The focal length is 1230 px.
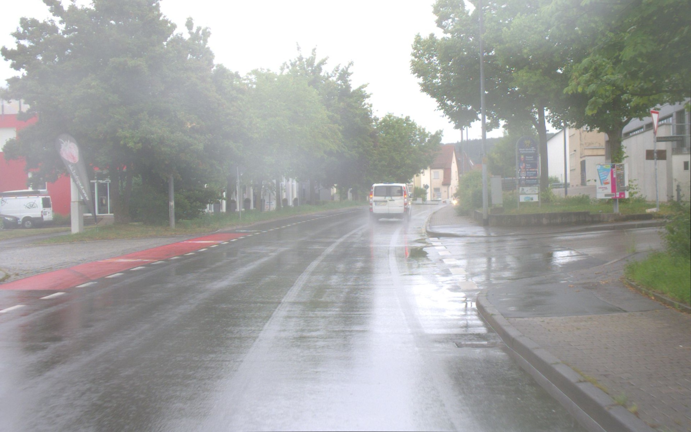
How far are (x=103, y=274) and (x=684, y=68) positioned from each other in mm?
10966

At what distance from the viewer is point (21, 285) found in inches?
793

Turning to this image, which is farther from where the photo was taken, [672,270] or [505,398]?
[672,270]

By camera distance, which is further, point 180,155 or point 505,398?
point 180,155

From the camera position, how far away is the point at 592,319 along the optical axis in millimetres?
13461

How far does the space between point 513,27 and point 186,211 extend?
671 inches

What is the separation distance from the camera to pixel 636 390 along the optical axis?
347 inches

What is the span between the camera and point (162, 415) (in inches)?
335

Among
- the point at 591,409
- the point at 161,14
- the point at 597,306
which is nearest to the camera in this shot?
the point at 591,409

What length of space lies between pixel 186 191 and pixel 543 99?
1341 cm

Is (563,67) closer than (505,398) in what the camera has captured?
No

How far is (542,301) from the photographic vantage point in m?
15.5

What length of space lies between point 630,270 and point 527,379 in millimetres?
10022

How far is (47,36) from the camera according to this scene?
4273 cm

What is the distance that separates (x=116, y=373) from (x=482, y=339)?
13.5 feet

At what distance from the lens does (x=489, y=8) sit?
43.5m

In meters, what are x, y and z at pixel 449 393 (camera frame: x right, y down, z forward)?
(0.83, 1.40, 9.57)

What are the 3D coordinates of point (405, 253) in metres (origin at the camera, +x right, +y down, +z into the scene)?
(2.87, 1.94, 57.24)

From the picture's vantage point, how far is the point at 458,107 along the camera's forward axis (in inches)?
1775

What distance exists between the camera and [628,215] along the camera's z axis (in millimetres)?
35992

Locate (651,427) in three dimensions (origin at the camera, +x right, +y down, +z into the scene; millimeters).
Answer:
(1841, 1281, 7366)

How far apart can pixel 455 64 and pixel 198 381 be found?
33.7 m

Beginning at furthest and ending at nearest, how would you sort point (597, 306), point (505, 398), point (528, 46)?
point (528, 46)
point (597, 306)
point (505, 398)
